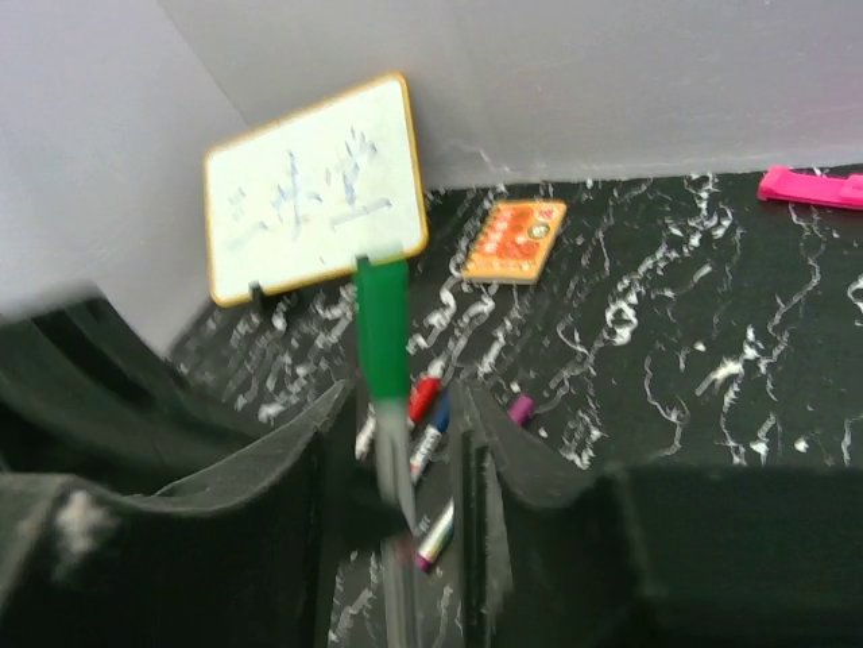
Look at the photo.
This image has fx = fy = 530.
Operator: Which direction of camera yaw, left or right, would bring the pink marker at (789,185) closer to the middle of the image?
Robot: right
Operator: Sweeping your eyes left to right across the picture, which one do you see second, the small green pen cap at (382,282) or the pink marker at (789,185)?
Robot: the pink marker
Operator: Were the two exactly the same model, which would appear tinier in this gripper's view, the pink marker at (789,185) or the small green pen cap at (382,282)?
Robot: the pink marker
